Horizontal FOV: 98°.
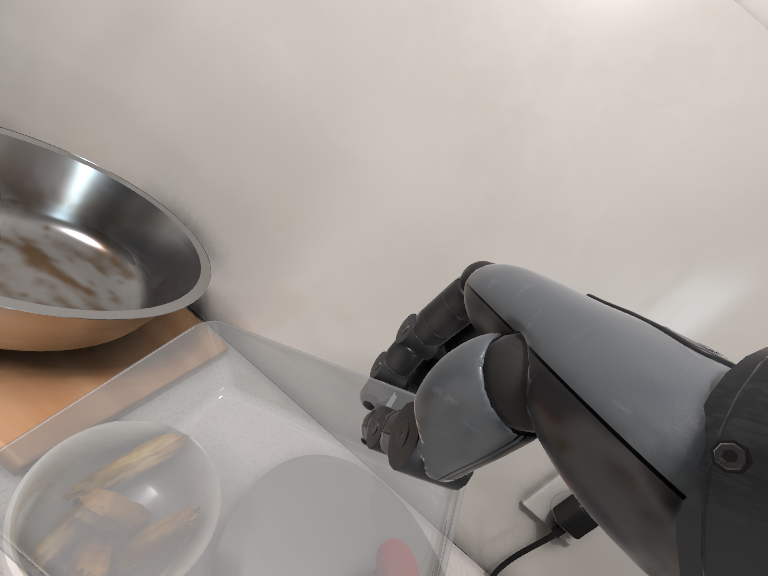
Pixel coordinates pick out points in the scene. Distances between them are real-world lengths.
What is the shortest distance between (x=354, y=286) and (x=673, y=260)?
356 millimetres

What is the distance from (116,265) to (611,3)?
60.7cm

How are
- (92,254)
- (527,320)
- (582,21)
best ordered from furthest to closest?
(92,254) → (582,21) → (527,320)

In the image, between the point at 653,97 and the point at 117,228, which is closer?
the point at 653,97

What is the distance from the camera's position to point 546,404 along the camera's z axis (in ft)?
0.219

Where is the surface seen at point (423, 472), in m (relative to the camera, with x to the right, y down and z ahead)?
(0.012, 0.058, 0.105)

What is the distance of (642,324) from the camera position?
0.072 metres

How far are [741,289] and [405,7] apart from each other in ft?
1.529

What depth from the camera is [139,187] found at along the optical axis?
0.449 m

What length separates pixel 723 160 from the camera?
1.100 feet

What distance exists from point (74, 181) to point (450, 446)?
0.500 meters

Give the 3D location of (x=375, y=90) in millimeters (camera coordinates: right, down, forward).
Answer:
(-10, -223, 378)

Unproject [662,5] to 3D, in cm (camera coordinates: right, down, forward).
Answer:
(26.8, -27.2, 32.1)

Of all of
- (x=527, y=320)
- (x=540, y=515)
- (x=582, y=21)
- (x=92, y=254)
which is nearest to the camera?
(x=527, y=320)

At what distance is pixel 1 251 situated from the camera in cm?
32.6

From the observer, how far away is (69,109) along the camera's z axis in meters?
0.445

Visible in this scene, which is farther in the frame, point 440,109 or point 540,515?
point 540,515

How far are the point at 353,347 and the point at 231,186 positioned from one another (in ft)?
0.852

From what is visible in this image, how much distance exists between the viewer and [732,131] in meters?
0.330

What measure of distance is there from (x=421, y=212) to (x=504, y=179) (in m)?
0.098

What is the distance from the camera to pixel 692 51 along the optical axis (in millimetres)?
324

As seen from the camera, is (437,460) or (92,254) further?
(92,254)

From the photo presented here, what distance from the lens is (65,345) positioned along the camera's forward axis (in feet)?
0.897
